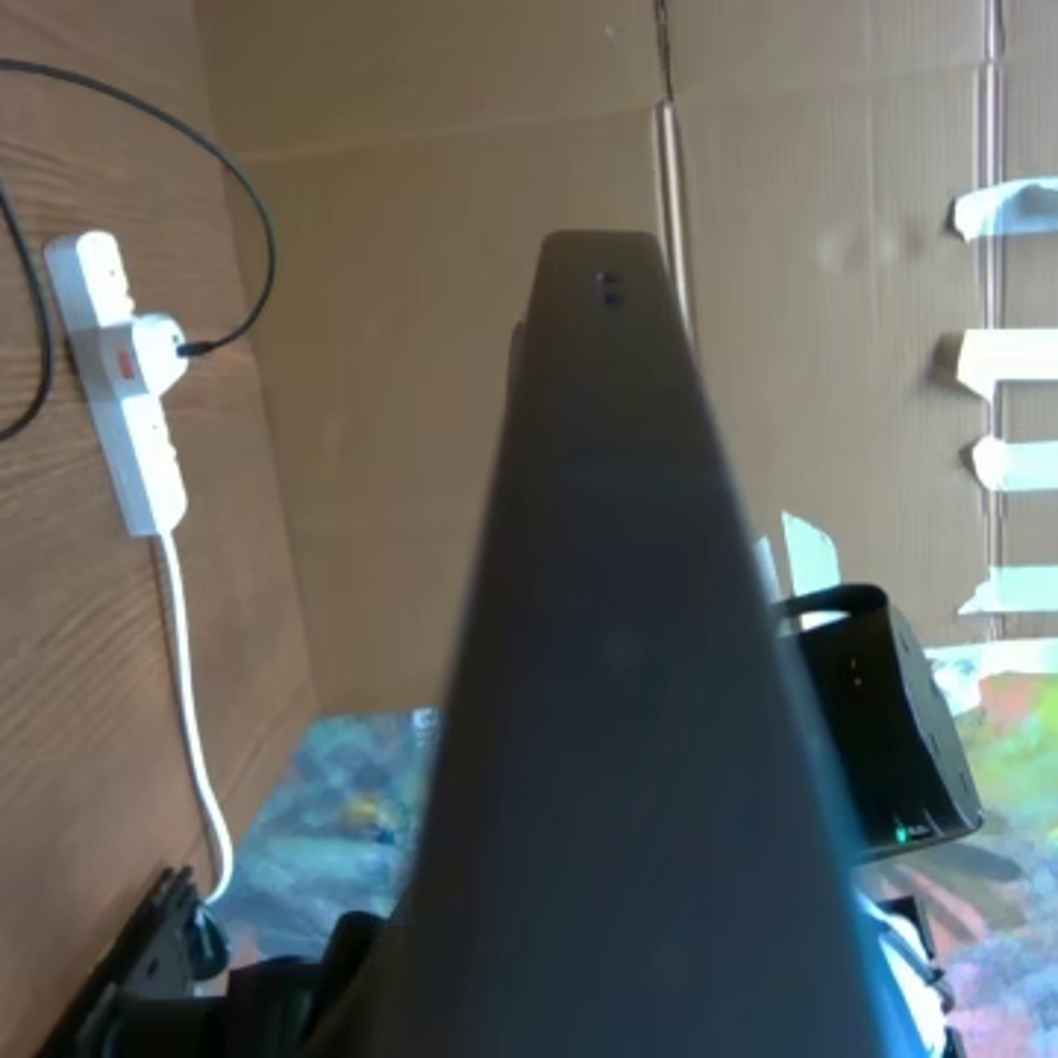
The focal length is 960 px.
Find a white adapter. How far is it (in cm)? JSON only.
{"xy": [121, 342], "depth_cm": 61.5}
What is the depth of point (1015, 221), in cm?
93.9
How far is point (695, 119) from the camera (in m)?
0.928
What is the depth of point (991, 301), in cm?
95.9
